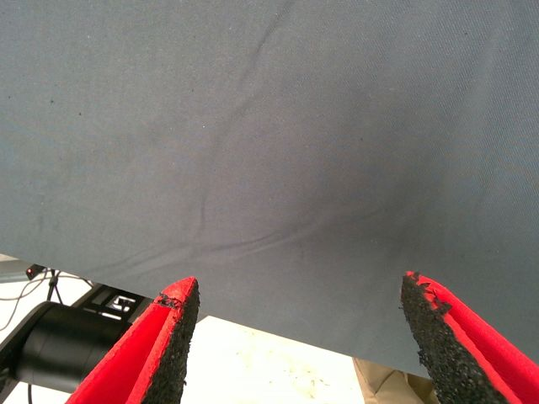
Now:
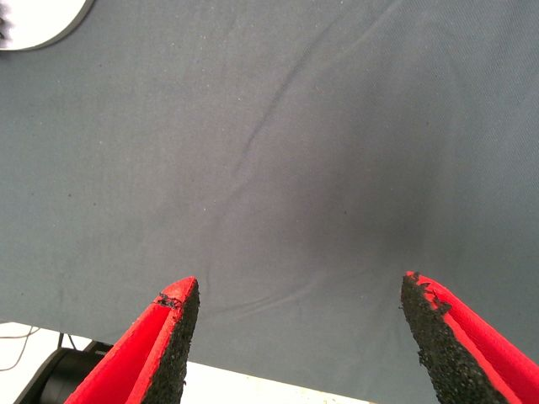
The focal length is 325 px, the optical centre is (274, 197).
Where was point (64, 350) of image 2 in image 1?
[50, 304]
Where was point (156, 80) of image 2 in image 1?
out of view
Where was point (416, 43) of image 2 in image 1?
out of view
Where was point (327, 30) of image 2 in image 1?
out of view
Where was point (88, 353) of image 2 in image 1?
[75, 308]
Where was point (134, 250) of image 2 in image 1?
[122, 172]
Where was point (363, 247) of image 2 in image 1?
[377, 183]
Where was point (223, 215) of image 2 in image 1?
[224, 134]
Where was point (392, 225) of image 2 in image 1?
[412, 158]
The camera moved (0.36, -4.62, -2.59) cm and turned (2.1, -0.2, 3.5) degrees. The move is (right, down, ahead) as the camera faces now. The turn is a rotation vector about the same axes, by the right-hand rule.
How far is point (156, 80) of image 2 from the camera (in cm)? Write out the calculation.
Match in image 1: out of view, so can't triangulate
Depth ≈ 21.4 cm
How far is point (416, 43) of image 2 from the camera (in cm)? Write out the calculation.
Match in image 1: out of view, so can't triangulate
Depth ≈ 20.2 cm
